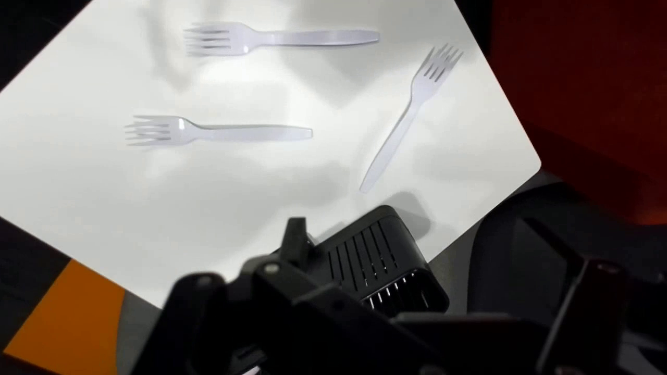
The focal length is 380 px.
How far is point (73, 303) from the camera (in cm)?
98.6
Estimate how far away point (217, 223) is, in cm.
38.6
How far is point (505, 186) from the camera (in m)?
0.411
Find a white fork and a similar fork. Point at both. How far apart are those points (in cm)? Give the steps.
White fork: pixel (441, 60), depth ≈ 34.7 cm
Similar fork: pixel (221, 38), depth ≈ 32.0 cm
Difference across the image ≈ 19.1 cm
Depth difference = 34.7 − 32.0 = 2.7 cm
Distance = √(difference across the image² + depth difference²) = √(19.1² + 2.7²) = 19.3 cm
